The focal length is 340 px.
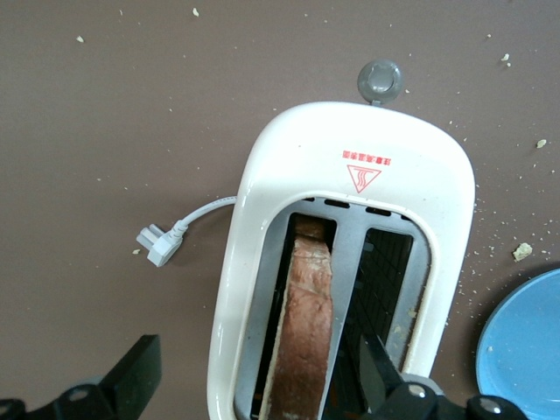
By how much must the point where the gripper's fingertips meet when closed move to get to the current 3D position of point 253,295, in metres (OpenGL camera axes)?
(-0.006, 0.018, -0.021)

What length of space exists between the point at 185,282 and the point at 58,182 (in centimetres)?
16.6

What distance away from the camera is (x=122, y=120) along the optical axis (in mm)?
331

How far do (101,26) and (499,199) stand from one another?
1.362 ft

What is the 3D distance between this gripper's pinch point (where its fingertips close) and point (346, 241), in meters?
0.067

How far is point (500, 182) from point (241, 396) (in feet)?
0.987

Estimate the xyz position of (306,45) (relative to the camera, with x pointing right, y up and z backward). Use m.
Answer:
(0.022, 0.156, -0.313)

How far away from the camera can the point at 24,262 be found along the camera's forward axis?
361mm

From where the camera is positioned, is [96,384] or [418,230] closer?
[96,384]

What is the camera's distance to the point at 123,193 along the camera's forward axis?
0.343 m

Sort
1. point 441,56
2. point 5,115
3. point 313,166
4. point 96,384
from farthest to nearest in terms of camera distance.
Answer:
point 5,115 → point 441,56 → point 313,166 → point 96,384

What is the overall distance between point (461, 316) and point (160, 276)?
1.036 feet

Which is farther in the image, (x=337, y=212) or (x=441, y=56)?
(x=441, y=56)

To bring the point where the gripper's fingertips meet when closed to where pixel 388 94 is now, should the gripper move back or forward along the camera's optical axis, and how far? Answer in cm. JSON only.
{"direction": "forward", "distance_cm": 2.0}

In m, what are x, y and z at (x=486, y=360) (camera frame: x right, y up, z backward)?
(0.210, -0.151, -0.346)

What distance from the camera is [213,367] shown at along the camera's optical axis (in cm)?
19.7

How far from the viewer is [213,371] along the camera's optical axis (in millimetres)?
197

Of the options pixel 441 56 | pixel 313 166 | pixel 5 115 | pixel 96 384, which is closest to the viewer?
pixel 96 384

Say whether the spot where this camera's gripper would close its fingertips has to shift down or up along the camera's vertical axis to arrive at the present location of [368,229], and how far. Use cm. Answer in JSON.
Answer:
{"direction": "up", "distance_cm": 5.3}

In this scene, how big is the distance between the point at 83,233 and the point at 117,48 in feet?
0.616

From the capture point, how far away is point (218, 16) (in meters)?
0.312

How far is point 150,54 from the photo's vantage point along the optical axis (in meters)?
0.320

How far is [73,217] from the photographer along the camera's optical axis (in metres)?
0.350

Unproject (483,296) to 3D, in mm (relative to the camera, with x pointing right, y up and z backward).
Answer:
(205, -84, -343)

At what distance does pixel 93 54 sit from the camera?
322 millimetres

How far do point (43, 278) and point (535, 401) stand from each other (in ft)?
1.767
